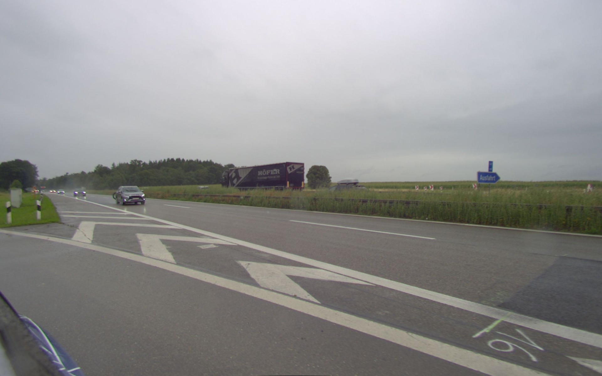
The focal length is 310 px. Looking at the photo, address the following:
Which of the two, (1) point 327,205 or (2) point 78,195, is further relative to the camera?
(2) point 78,195

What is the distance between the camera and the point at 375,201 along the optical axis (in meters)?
15.0

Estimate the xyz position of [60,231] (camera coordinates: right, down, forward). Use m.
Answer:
(-8.41, 1.55, 11.18)

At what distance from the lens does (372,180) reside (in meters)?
20.8

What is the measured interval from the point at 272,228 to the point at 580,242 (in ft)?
30.3

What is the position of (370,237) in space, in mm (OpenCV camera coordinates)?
(1983, 1319, 8396)

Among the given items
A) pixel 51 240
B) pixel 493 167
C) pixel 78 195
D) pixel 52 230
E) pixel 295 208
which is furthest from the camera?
pixel 78 195

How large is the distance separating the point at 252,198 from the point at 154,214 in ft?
24.3

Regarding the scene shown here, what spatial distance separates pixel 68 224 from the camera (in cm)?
1352

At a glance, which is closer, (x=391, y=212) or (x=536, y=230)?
(x=536, y=230)

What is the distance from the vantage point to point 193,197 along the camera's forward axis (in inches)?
1330

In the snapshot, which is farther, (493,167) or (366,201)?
(493,167)

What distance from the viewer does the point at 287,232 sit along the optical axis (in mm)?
9789

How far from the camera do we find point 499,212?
10.7m

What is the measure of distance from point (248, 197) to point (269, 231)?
1516 cm

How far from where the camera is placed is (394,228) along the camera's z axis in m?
10.0

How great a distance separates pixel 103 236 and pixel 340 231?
7.43 meters

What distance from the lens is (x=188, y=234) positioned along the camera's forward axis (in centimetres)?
965

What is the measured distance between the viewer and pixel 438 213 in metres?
12.3

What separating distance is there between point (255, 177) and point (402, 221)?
28.5 metres

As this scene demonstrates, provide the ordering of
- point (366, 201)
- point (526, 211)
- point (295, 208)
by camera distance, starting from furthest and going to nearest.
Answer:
1. point (295, 208)
2. point (366, 201)
3. point (526, 211)

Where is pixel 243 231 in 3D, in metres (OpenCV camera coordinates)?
(-1.72, 1.41, 10.19)

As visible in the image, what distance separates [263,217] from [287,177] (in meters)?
19.5
